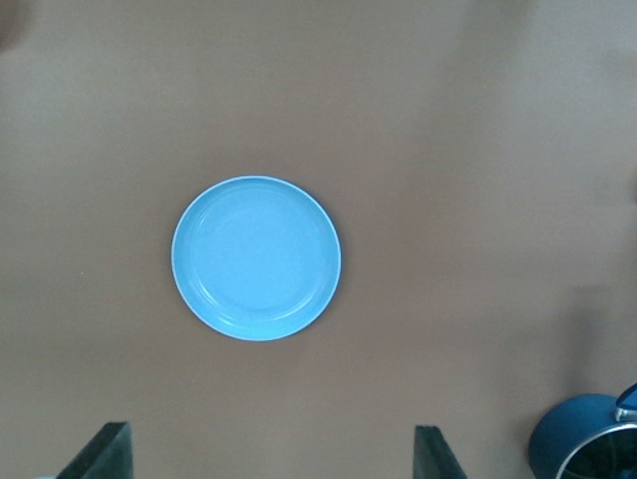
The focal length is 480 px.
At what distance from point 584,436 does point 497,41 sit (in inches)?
18.13

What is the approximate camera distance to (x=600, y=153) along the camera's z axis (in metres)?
0.565

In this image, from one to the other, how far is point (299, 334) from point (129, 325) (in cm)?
21.7

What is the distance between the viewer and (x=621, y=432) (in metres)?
0.542

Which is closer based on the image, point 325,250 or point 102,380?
point 325,250

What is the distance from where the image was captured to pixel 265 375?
24.21 inches

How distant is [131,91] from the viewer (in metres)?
0.551

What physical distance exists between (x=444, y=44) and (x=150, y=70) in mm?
331

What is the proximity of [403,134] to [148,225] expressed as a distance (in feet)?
1.057

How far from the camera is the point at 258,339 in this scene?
0.588 m

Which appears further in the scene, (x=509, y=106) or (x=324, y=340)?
(x=324, y=340)

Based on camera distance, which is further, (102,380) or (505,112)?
(102,380)

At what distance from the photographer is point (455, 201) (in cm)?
57.5

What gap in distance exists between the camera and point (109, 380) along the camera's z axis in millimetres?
616

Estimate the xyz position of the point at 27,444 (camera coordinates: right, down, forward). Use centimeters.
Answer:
(-40.0, 28.2, 63.3)

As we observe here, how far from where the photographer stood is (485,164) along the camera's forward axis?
1.861ft

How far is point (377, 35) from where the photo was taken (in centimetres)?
54.2

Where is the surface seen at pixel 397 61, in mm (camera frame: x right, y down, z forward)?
(88, -198, 546)

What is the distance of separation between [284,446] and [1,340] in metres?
0.396

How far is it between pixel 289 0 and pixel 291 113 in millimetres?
119

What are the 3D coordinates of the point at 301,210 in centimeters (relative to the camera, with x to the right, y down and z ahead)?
(-2.0, -3.4, 56.8)
